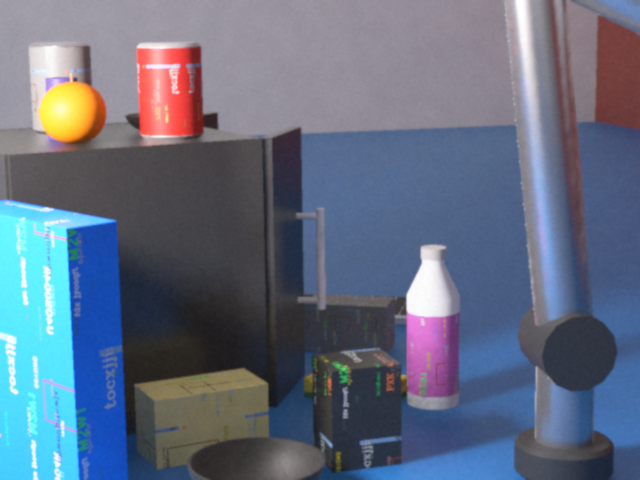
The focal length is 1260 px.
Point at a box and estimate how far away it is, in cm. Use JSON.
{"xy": [357, 409], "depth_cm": 130.0}
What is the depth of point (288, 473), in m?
1.261
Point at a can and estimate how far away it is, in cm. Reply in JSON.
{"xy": [170, 90], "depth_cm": 143.2}
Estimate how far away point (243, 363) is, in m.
1.485
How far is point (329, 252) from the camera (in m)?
2.485
